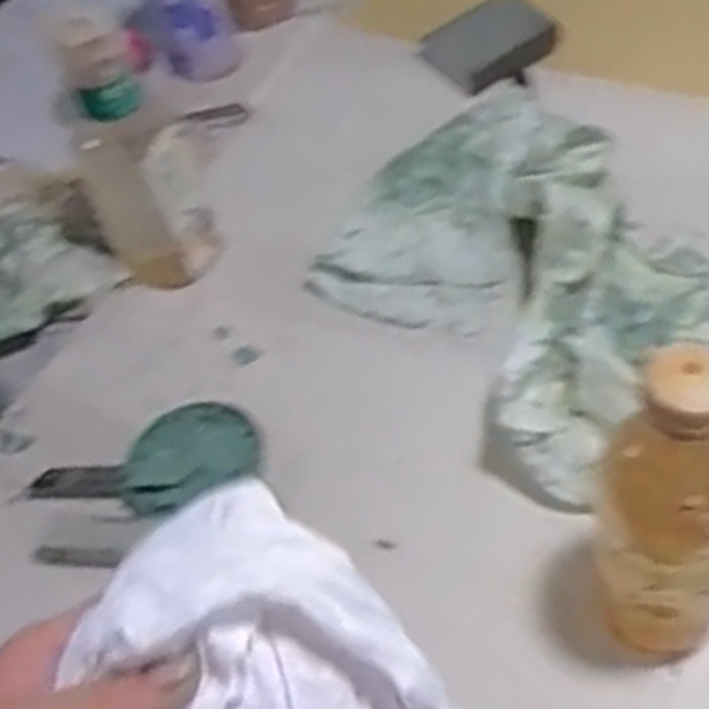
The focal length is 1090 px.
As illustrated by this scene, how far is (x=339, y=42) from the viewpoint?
2.983 feet

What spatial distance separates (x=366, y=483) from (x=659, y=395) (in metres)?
0.271

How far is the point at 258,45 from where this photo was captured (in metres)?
1.005

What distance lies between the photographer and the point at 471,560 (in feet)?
2.055

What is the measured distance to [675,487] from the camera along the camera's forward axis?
456 millimetres

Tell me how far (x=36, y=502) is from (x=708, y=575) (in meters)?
0.409

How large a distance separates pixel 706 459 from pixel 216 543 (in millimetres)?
211

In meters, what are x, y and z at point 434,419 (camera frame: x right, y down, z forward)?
(0.052, 0.040, 0.689)

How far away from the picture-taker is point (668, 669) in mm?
571

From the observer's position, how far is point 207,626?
354 millimetres

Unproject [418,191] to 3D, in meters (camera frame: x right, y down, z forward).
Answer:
(0.047, -0.117, 0.784)

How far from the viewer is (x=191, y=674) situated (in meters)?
0.357

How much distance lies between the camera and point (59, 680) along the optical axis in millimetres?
359

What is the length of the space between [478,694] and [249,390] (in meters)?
0.259

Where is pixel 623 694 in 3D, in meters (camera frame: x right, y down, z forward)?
(0.142, 0.178, 0.568)

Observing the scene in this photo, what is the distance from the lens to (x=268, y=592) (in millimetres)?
348
